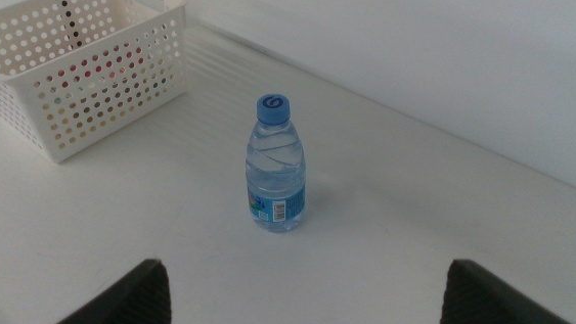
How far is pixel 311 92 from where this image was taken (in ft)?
2.389

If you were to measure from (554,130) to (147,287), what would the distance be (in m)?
0.597

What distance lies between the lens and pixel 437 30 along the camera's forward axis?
0.602m

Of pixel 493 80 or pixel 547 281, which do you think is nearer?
pixel 547 281

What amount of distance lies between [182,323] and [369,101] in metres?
0.429

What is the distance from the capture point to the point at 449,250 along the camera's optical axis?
0.510 metres

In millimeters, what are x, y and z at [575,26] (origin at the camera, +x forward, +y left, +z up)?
(499, -307, 145)

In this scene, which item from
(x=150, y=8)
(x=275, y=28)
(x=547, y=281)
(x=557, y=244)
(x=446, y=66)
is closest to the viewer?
(x=547, y=281)

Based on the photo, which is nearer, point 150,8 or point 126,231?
point 126,231

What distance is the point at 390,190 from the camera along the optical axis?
57.6 centimetres

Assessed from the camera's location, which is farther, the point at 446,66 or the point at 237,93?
the point at 237,93

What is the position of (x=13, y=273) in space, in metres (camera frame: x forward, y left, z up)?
(0.485, 0.288, -0.117)

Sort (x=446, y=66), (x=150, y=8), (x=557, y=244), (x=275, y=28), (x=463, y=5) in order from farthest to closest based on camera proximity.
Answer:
(x=275, y=28)
(x=150, y=8)
(x=446, y=66)
(x=463, y=5)
(x=557, y=244)

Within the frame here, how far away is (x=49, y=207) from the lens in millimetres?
551

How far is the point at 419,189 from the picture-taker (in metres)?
0.577

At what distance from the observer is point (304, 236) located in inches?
20.63

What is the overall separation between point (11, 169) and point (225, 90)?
0.314 meters

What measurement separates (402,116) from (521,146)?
0.532 ft

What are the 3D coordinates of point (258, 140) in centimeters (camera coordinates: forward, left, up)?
(43.9, 2.8, 2.0)

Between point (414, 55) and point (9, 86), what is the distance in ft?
1.632

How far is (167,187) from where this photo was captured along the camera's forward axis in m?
0.577

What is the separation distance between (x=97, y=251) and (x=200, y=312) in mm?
141

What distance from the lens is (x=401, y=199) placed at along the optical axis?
0.564m
